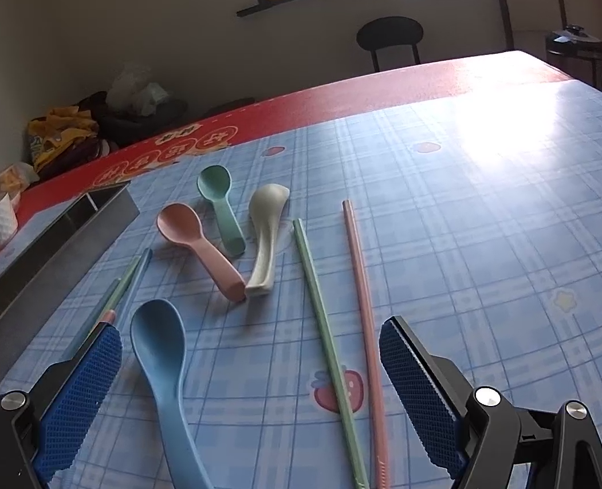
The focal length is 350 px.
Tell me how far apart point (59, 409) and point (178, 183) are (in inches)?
15.19

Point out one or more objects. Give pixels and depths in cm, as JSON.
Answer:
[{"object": "cream spoon", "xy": [266, 235], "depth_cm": 26.6}, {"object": "dark green spoon", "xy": [221, 208], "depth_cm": 29.3}, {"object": "pink spoon", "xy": [203, 247], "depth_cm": 25.4}, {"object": "large blue plastic spoon", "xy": [166, 402], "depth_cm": 15.6}]

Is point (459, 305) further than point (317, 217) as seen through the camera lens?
No

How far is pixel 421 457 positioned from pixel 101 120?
124.8 centimetres

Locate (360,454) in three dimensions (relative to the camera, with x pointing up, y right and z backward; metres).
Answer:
(-0.088, 0.028, -0.131)

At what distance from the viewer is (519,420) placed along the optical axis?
0.06 m

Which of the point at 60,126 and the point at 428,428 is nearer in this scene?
the point at 428,428

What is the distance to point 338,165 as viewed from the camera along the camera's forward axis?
0.34m

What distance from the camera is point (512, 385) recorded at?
13.4 cm

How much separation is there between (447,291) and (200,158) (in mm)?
384

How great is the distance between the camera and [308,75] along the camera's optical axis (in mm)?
1231

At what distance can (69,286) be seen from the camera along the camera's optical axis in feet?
0.95

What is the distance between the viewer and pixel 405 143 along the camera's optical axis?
1.115 ft

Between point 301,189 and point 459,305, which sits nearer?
point 459,305

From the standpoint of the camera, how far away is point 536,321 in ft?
0.50

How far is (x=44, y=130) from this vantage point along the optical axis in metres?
0.93

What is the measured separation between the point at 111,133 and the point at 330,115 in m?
0.89

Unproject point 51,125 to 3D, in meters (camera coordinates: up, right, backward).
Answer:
(0.404, -0.826, -0.928)
